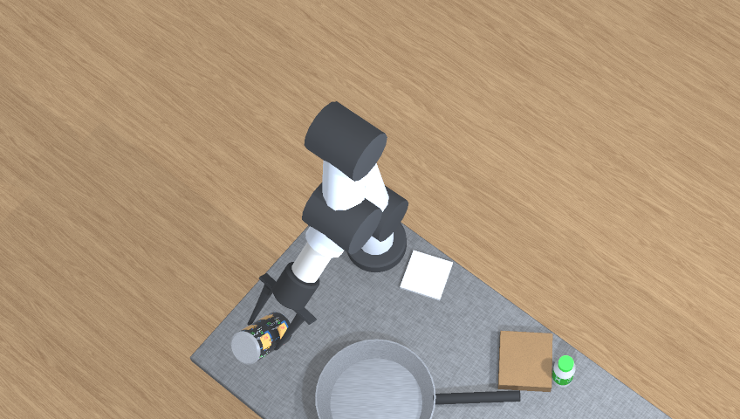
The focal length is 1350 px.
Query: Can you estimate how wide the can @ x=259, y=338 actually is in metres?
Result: 0.06
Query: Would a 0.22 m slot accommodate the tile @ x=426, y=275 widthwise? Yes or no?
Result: Yes
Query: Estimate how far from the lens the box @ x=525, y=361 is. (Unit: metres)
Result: 2.70
